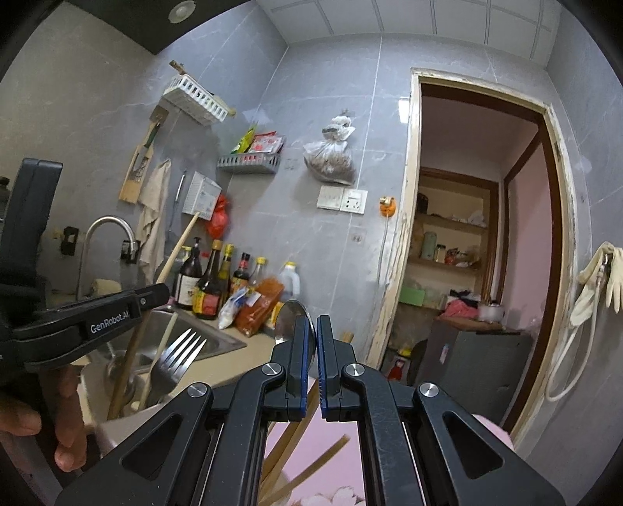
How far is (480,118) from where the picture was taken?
1.210 m

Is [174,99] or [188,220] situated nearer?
[174,99]

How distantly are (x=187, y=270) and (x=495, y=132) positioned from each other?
2.217 m

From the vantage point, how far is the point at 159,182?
2.162 feet

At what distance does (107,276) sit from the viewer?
56.9 centimetres

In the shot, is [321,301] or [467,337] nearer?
[321,301]

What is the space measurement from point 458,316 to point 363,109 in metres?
1.370

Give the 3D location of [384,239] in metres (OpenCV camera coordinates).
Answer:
(0.244, -0.068, 0.754)

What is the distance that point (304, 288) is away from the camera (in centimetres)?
82.5

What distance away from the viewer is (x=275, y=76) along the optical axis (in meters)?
1.038

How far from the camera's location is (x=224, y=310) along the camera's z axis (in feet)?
2.339

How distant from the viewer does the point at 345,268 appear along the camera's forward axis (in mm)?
785

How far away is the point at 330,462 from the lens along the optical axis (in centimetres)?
23.2

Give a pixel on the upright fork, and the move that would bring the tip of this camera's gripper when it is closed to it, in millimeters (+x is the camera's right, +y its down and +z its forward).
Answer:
[175, 358], offset (-110, 44, 33)

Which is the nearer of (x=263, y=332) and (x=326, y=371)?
(x=326, y=371)

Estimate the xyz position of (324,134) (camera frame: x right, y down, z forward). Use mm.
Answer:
(54, -456, 789)

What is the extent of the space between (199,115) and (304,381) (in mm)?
935

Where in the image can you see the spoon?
(290, 319)

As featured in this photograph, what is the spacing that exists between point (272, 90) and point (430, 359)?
5.741ft
